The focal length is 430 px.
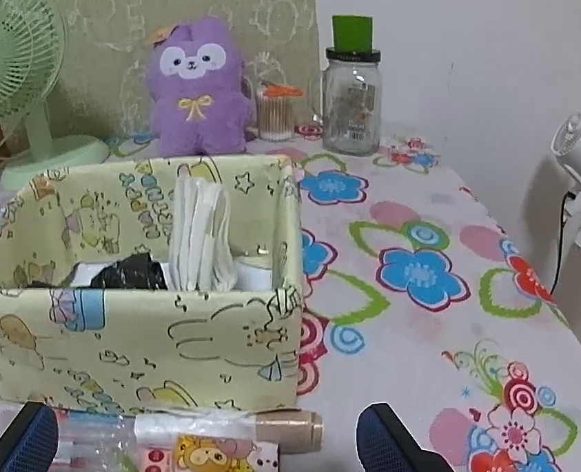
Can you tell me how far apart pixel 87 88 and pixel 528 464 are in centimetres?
72.9

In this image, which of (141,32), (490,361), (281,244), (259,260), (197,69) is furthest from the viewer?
(141,32)

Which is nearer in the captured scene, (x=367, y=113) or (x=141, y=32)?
(x=367, y=113)

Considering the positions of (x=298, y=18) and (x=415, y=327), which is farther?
(x=298, y=18)

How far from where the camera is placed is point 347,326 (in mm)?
290

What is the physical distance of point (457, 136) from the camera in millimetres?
704

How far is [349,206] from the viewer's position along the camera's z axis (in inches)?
17.30

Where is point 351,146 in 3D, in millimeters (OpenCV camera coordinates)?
(82, -119, 553)

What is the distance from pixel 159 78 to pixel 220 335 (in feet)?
1.53

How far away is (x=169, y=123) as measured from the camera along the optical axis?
526 mm

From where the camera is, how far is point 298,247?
197 millimetres

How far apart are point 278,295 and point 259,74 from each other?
54.3 cm

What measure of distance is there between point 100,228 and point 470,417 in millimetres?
295

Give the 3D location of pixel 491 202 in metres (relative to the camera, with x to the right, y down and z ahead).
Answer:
(0.401, -0.076, 0.775)

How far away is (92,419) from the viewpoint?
21.1 centimetres

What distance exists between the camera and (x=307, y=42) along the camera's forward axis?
2.012 feet

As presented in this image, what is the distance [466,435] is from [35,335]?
24.0 cm

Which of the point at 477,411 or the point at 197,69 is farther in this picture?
the point at 197,69

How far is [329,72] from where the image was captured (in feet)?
1.73

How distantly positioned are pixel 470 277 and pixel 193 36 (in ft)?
1.57

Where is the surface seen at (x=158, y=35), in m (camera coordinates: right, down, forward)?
(-0.179, -0.302, 0.557)

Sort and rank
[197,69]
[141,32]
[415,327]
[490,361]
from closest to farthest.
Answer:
[490,361]
[415,327]
[197,69]
[141,32]

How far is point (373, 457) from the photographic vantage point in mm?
101
